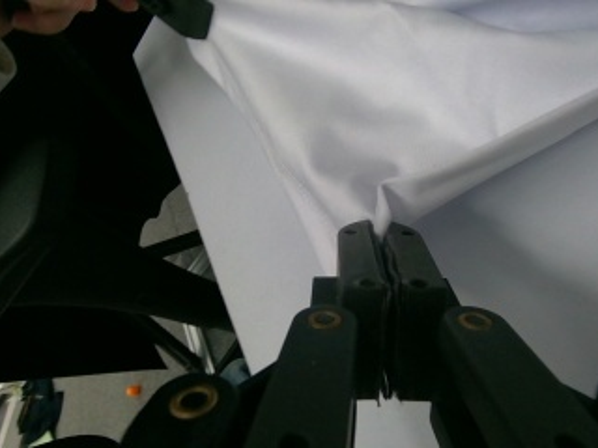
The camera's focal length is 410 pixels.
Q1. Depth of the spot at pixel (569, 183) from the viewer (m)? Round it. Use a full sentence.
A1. Looking through the camera, the spot at pixel (569, 183) is about 0.10m away.

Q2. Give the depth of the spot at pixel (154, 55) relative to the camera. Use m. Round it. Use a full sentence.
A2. The spot at pixel (154, 55) sits 0.33m from the camera.

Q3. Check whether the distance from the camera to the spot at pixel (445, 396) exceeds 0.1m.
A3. no

